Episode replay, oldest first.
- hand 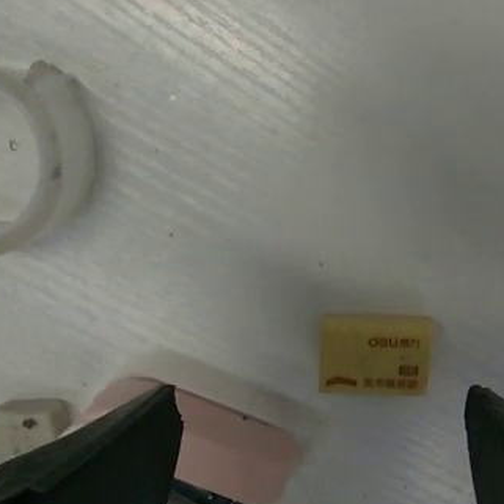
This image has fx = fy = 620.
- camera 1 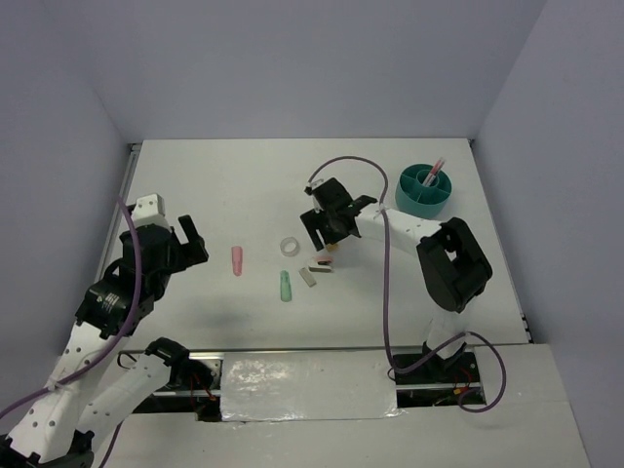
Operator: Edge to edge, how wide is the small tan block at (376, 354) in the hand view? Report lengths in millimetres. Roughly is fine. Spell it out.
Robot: Thirty-two millimetres.
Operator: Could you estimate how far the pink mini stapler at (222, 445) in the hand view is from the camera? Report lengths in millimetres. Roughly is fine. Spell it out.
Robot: One hundred seventy-six millimetres.
